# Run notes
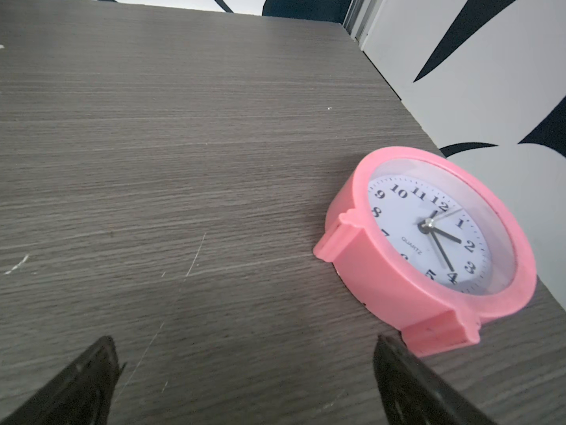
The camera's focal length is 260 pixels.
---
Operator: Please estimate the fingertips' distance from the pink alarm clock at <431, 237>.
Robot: 5 inches
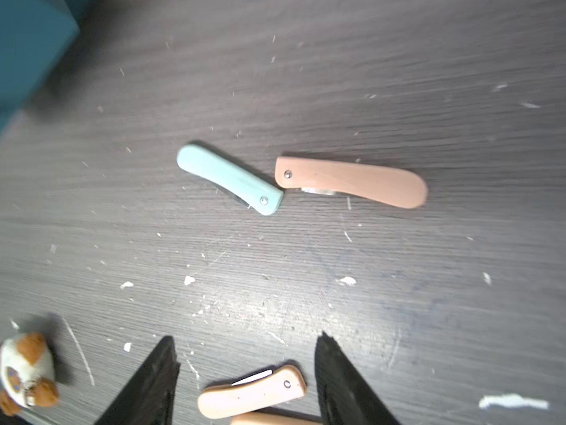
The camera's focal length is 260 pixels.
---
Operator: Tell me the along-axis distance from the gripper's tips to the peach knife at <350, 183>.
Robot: 4 inches
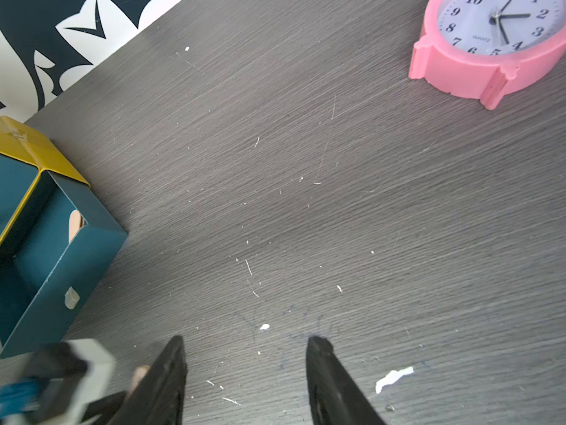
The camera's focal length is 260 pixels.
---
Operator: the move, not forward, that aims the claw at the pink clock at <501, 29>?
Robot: 7 inches to the right, 4 inches up
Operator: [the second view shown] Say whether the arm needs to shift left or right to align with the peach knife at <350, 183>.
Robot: right
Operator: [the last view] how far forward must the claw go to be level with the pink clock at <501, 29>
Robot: 7 inches
